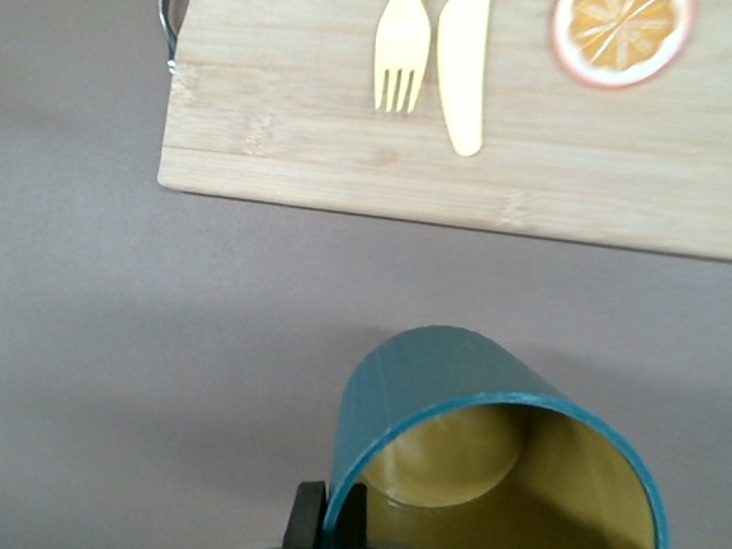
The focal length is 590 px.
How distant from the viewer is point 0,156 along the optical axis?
1.152 ft

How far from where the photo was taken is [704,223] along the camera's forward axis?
25.9cm

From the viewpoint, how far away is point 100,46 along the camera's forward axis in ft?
1.11

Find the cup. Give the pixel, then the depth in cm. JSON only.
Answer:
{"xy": [503, 496], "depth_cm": 20.8}

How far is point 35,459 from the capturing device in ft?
1.10

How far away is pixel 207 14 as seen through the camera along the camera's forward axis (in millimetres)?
312

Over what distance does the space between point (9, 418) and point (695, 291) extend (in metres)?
0.38

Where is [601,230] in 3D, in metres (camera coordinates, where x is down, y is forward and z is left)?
(-0.020, 0.268, -0.108)

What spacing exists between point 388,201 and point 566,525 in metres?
0.17

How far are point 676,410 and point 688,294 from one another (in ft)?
0.18

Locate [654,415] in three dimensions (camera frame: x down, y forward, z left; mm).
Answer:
(66, 269, -135)

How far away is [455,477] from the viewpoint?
21.7 centimetres

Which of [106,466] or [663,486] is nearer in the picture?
[663,486]

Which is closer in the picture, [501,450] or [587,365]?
[501,450]

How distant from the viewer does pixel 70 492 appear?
1.085 feet

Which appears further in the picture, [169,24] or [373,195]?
[169,24]

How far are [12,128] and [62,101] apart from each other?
1.45 inches

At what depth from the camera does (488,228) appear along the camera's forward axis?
282 millimetres
